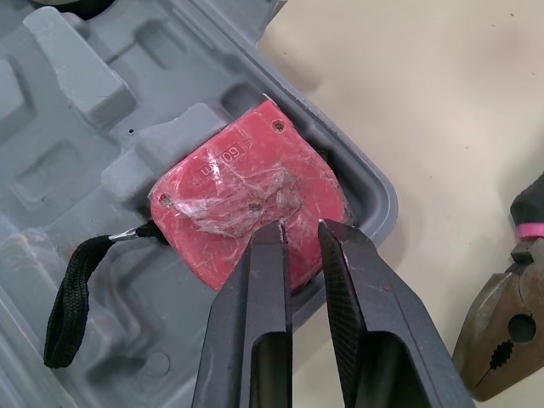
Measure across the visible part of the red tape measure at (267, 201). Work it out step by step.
Physical span: about 5.1 cm
Endpoints: (188, 265), (322, 158)
Span in the image = sqrt((322 - 188)^2 + (265 - 158)^2) = 171 px
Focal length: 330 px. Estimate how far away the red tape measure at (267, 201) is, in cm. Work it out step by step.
Depth = focal length * physical span / span in the image = 330 * 5.1 / 171 = 9.8 cm
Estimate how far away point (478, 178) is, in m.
0.113
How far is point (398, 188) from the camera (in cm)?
11.2
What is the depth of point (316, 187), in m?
0.100
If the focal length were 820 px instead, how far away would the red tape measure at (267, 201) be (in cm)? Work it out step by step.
Depth = focal length * physical span / span in the image = 820 * 5.1 / 171 = 24.5 cm
